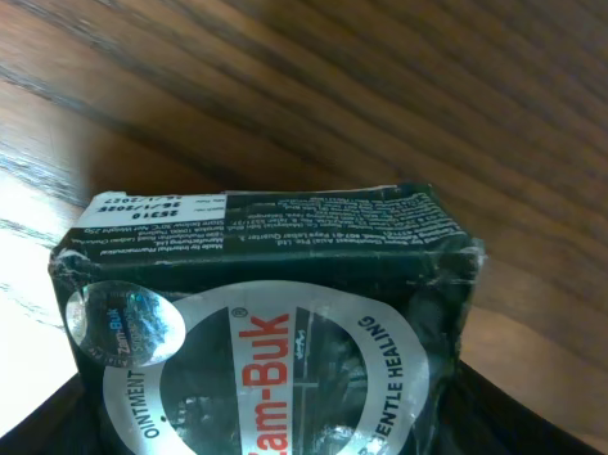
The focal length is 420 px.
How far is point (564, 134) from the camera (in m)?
0.111
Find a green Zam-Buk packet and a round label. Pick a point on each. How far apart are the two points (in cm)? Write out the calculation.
Green Zam-Buk packet: pixel (264, 307), depth ≈ 6.0 cm
Round label: pixel (293, 377), depth ≈ 6.5 cm
Gap across the image ≈ 1.3 cm
Depth gap = 6.5 - 6.0 = 0.5 cm
Straight-line distance = sqrt(gap across the image^2 + depth gap^2) = sqrt(1.3^2 + 0.5^2) = 1.4 cm
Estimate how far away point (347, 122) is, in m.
0.096
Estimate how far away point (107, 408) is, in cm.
6.8
